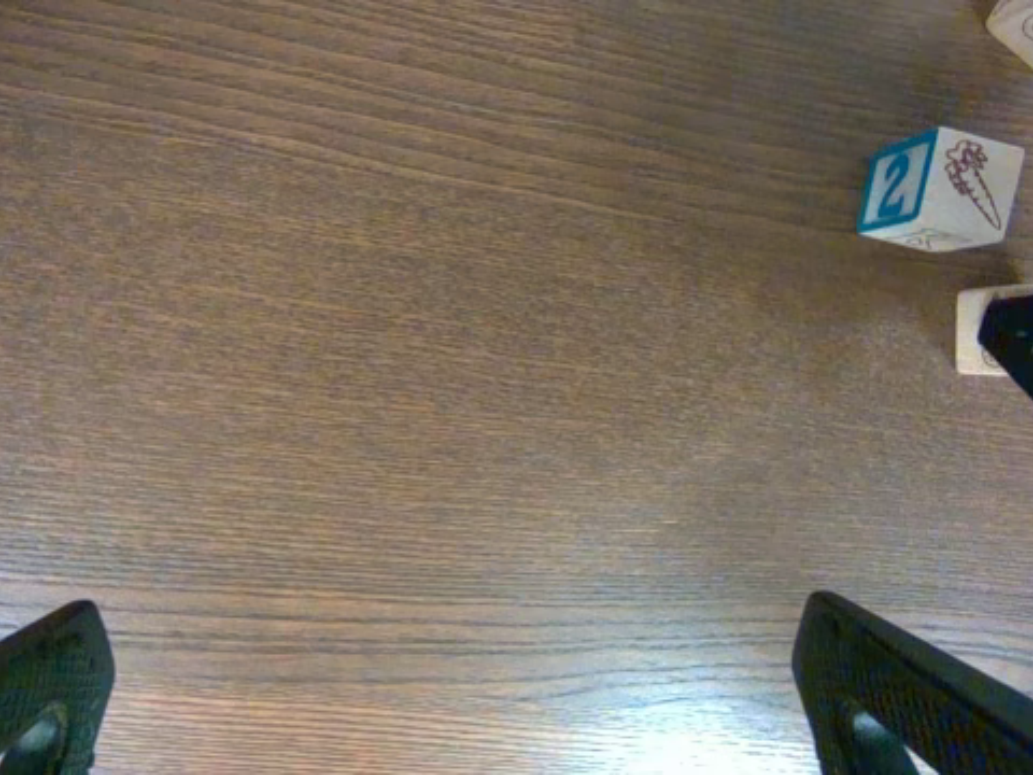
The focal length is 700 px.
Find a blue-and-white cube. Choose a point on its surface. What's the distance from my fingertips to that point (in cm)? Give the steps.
Where the fingertips would meet: at (451, 636), depth ≈ 9.5 cm
Blue-and-white cube: at (941, 175), depth ≈ 21.5 cm
Forward = object depth - fingertip depth = 21.5 - 9.5 = 12.0 cm
Right of the fingertips ≈ 15.1 cm
Down from the fingertips ≈ -10.0 cm
Total distance = sqrt(forward^2 + right^2 + down^2) = sqrt(12.0^2 + 15.1^2 + (-10.0)^2) = 21.7 cm
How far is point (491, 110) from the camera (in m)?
0.228
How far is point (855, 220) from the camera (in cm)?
24.5
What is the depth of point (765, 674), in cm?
25.1
